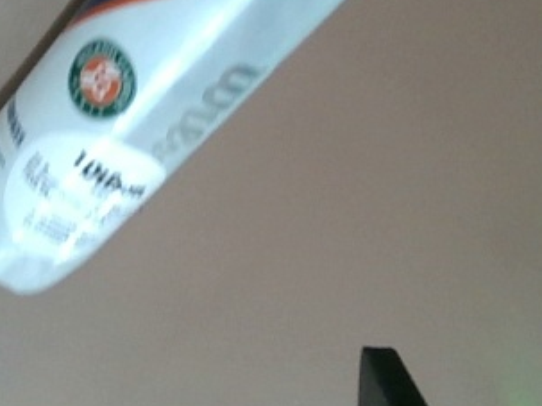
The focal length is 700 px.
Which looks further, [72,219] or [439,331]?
[439,331]

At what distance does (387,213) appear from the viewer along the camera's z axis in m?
0.419

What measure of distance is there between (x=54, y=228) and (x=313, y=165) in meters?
0.153

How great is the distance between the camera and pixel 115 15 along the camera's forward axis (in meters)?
0.238

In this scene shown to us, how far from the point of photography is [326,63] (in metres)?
0.336

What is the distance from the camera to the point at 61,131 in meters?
0.257

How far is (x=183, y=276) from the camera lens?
425 mm

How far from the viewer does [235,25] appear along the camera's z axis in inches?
9.09

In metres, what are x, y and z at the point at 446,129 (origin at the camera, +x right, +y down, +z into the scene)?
(0.093, -0.040, 0.381)

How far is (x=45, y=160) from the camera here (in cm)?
26.3

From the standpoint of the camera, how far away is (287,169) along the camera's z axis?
380 mm

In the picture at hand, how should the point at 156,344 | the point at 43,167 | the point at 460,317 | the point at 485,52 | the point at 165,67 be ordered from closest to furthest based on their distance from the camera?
the point at 165,67 → the point at 43,167 → the point at 485,52 → the point at 156,344 → the point at 460,317

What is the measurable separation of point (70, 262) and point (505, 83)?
0.235 meters

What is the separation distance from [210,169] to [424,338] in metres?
0.231

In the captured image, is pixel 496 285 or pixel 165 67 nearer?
pixel 165 67

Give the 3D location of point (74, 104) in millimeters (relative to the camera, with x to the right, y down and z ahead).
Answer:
(-74, -37, 252)

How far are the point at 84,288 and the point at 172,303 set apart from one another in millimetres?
56

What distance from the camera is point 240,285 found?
440 mm

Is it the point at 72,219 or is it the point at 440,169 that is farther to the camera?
the point at 440,169

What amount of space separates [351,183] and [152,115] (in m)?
0.171

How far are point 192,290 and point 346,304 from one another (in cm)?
10.5

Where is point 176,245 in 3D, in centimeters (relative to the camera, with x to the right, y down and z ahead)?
(-5.6, 2.4, 40.6)

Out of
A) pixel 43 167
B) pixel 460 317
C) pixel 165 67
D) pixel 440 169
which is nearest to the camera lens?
pixel 165 67
